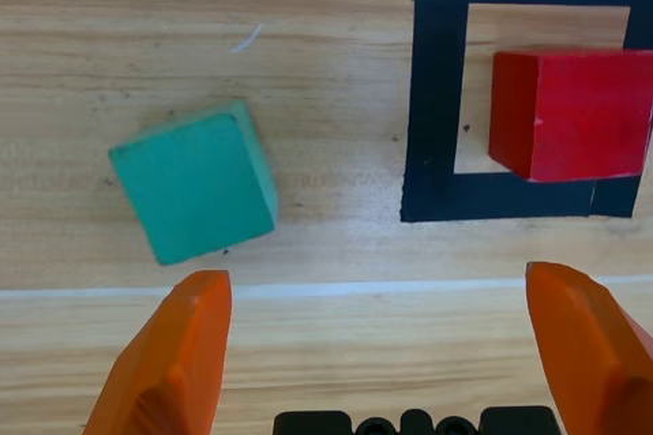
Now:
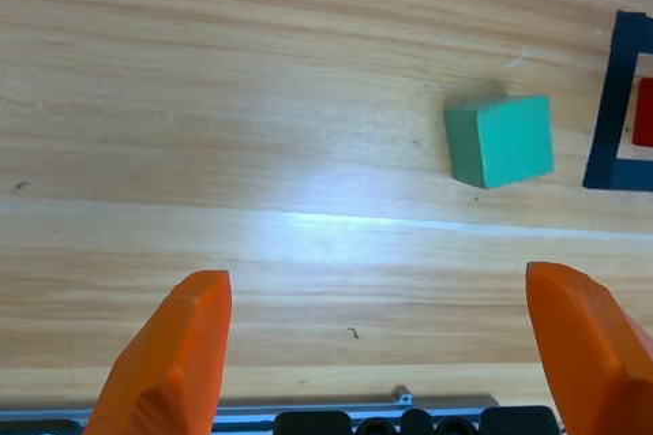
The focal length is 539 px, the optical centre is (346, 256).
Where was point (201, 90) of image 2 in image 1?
out of view
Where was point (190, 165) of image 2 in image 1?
out of view
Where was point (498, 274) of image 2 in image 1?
[281, 348]
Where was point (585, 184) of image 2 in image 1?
[404, 216]
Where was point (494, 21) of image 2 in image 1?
out of view
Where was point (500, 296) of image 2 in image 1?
[297, 376]
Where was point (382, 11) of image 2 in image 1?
out of view
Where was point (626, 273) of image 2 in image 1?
[496, 334]
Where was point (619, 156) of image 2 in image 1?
[458, 169]
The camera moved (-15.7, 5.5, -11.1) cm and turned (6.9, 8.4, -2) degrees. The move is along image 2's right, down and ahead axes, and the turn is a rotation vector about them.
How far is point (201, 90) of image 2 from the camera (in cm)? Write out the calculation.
Match in image 1: out of view, so can't triangulate
Estimated depth: about 26.7 cm
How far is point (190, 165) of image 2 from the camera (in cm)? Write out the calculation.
Match in image 1: out of view, so can't triangulate
Estimated depth: about 27.5 cm
